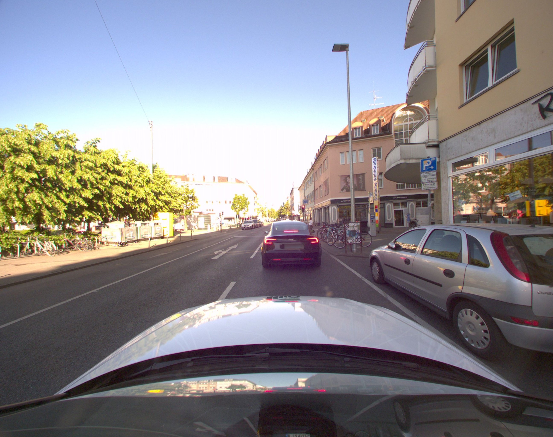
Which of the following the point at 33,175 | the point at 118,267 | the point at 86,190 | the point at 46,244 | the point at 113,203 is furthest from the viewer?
the point at 113,203

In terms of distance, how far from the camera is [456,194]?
8153mm

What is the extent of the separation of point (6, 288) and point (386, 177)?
15.8m

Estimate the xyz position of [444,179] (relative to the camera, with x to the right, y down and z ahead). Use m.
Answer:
(6.64, -1.49, 8.36)

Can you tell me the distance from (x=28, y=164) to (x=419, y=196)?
31.1 metres

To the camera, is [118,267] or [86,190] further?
[86,190]

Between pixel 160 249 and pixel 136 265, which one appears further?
pixel 160 249

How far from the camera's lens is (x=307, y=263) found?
6.51 metres

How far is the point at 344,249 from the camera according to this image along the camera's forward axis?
948 cm

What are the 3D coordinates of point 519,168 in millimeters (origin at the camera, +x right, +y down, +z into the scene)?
(13953, -2818, 12063)

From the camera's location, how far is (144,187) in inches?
663

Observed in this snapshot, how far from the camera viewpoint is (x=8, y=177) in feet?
30.7

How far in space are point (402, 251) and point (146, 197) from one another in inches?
753

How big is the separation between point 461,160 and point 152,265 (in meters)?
12.5

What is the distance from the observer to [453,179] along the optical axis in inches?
320

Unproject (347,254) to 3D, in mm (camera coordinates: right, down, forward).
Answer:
(2682, 1460, 8335)

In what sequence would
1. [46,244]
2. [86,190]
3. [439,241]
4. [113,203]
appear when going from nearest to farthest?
[439,241] < [46,244] < [86,190] < [113,203]

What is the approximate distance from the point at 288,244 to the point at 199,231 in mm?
27870

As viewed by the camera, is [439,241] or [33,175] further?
[33,175]

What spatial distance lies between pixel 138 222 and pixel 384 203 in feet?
84.0

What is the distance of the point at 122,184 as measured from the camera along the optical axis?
1576 centimetres

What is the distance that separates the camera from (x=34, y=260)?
30.3 ft

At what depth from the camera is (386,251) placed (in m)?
4.29
